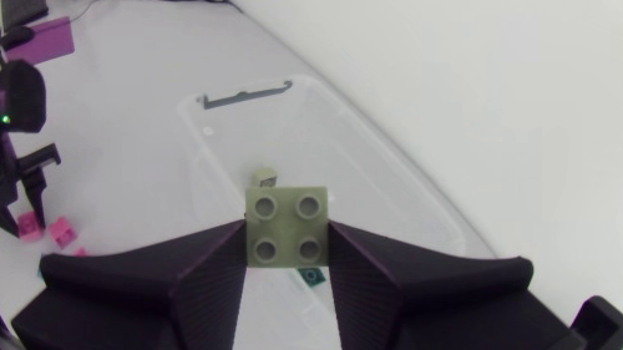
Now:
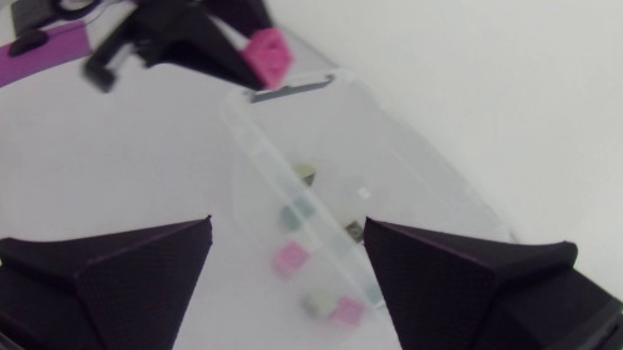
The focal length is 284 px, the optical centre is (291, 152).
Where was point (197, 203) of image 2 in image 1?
[158, 208]
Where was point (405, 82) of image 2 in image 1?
[380, 86]
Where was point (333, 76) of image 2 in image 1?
[290, 82]
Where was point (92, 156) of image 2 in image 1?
[67, 154]
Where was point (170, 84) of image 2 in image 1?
[139, 82]
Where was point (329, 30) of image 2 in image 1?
[307, 31]
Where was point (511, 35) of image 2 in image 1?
[490, 41]
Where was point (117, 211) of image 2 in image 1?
[87, 207]
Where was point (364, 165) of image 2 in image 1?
[322, 170]
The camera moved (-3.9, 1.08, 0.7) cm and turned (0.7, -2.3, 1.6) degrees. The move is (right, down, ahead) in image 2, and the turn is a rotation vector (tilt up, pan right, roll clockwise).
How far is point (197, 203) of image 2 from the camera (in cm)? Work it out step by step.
Match in image 1: (158, 208)
Lens distortion: too large to triangulate
Depth by eye ≈ 35.5 cm
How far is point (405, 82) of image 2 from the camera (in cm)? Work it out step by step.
Match in image 1: (380, 86)
Lens distortion: too large to triangulate
Depth by eye ≈ 61.3 cm
